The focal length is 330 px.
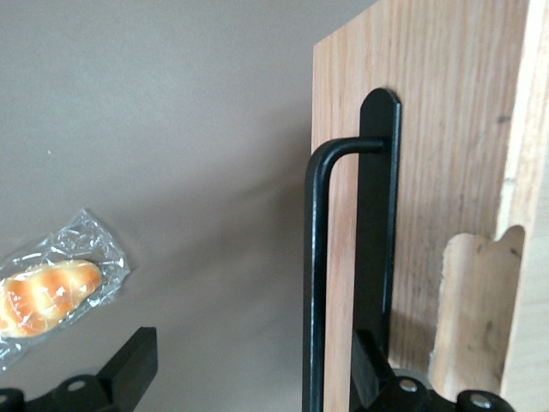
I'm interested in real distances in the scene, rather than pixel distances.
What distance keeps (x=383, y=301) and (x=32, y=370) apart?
0.386 metres

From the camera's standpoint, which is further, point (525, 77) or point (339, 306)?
point (339, 306)

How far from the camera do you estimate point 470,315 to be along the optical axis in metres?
0.118

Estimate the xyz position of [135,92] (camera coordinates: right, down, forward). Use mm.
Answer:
(-138, -116, 325)

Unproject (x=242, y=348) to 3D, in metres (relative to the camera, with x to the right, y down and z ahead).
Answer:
(-0.044, 0.175, 0.420)

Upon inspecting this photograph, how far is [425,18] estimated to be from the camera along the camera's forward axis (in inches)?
4.84

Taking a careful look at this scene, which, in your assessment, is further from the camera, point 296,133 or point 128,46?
point 296,133

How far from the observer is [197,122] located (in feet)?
1.144

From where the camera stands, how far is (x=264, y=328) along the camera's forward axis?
0.424 m

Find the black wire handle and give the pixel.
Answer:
(316, 284)

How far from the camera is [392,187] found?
0.141m

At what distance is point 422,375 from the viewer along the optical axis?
131 millimetres

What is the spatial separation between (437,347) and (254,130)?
0.294 metres

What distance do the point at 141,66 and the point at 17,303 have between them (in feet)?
0.820

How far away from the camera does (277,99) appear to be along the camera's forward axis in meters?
0.369

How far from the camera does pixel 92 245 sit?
1.106 feet

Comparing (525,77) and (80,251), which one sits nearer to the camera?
(525,77)

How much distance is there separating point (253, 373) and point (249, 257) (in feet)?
0.529
